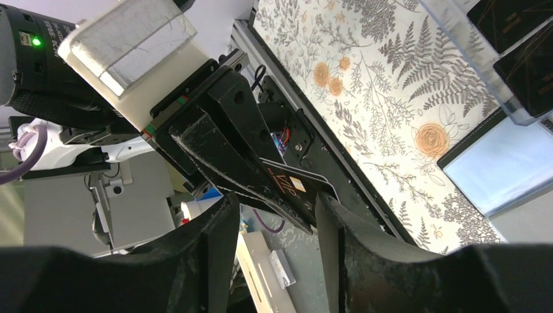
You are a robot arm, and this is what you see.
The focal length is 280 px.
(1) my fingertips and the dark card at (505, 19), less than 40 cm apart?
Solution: yes
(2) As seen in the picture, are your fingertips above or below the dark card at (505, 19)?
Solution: below
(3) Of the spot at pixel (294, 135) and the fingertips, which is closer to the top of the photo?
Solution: the spot at pixel (294, 135)
